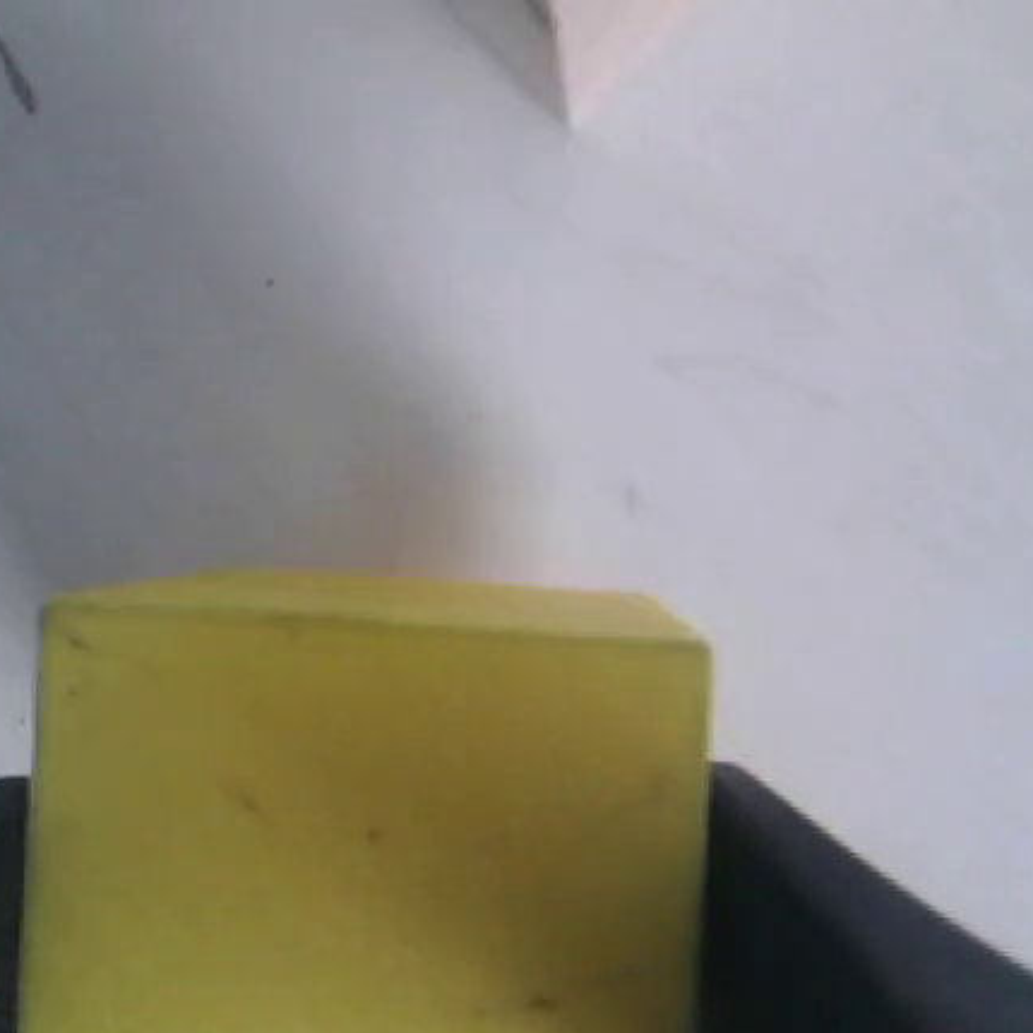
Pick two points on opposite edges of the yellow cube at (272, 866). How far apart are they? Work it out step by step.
Actual size: about 5.2 cm
Endpoints: (31, 857), (701, 884)
Size in pixels = sqrt((701 - 31)^2 + (884 - 857)^2) = 671 px
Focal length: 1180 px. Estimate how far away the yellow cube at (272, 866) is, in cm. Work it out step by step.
Distance = focal length * actual size / size in pixels = 1180 * 5.2 / 671 = 9.1 cm
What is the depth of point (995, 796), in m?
0.169
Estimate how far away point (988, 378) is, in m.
0.162
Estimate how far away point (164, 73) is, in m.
0.182
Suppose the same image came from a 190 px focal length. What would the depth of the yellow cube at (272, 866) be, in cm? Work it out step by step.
Distance = focal length * actual size / size in pixels = 190 * 5.2 / 671 = 1.5 cm
